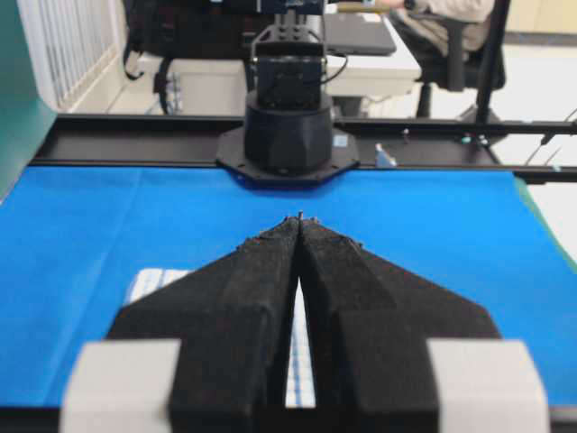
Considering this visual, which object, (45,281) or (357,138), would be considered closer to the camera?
(45,281)

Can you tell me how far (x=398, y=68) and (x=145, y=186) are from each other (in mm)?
844

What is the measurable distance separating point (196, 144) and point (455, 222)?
0.41m

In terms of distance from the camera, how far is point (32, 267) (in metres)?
0.61

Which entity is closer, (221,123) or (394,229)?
(394,229)

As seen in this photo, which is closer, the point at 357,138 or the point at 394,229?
the point at 394,229

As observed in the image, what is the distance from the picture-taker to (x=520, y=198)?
75.4cm

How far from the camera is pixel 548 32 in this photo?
3.75 m

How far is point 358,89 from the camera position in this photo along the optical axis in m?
1.41

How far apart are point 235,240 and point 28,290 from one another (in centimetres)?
22.4

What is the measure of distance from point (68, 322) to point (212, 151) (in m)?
0.40

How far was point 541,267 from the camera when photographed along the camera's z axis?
624mm

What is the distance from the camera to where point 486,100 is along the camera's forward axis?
3.070 feet

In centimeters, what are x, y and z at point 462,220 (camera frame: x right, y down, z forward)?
(22.7, 1.0, 70.4)

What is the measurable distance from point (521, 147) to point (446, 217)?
0.29 metres

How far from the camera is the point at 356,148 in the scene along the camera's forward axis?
2.761ft

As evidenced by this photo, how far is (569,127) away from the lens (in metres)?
0.93

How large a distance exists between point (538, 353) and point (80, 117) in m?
0.75

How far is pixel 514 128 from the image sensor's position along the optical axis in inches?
36.83

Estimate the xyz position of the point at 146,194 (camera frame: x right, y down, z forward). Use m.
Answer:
(-0.171, -0.024, 0.747)

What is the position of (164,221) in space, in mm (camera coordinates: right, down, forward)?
(-137, 10, 690)
